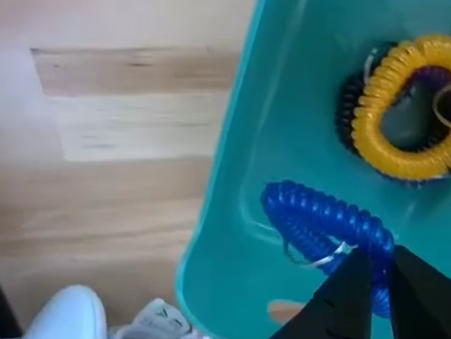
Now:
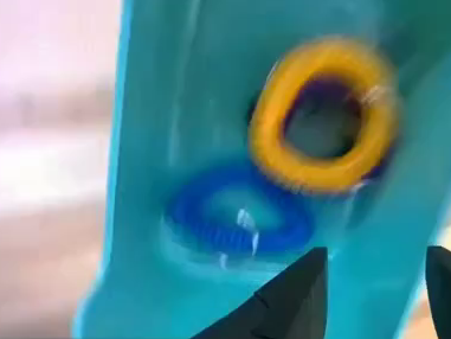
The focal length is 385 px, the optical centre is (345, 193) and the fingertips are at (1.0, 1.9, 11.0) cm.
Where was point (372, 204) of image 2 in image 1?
[445, 194]
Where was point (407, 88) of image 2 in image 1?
out of view
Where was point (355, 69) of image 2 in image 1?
out of view
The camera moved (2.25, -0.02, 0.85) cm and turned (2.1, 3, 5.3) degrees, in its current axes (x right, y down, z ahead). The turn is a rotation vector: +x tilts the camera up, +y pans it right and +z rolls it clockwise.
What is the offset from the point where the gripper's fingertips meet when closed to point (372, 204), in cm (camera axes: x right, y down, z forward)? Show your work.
Match in image 1: (445, 194)
Lens distortion: small
With the camera's turn undone = (445, 194) rotated by (-2.1, -3, -5.3) degrees = (424, 200)
Parallax in x = 424 - 372 = 52 px
Pixels from centre = 424 - 345 = 79 px
Depth = (focal length * move right - pixels from centre * move ahead) / parallax = (385 * 2.25 - 79 * 0.85) / 52 = (866.25 - 67.15) / 52 = 799.1 / 52 = 15.4 cm
Right of the camera = (x - centre x) * depth / focal length = (372 - 345) * 15.4 / 385 = 1.1 cm
Down from the camera = (y - centre y) * depth / focal length = (204 - 193) * 15.4 / 385 = 0.4 cm
From the fingertips = (right, down, depth) - fingertips = (1.1, 0.4, 15.4) - (1.0, 1.9, 11.0) = (0.1, -1.5, 4.4) cm
Would the fingertips close on that exact spot? no
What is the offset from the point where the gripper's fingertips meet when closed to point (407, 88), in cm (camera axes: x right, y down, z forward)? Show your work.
Match in image 1: out of view, so can't triangulate
Depth ~ 14.8 cm
Right of the camera = (x - centre x) * depth / focal length = (407 - 345) * 14.8 / 385 = 2.4 cm
Down from the camera = (y - centre y) * depth / focal length = (88 - 193) * 14.8 / 385 = -4.0 cm
From the fingertips = (right, down, depth) - fingertips = (2.4, -4.0, 14.8) - (1.0, 1.9, 11.0) = (1.4, -5.9, 3.8) cm
Would the fingertips close on that exact spot? no
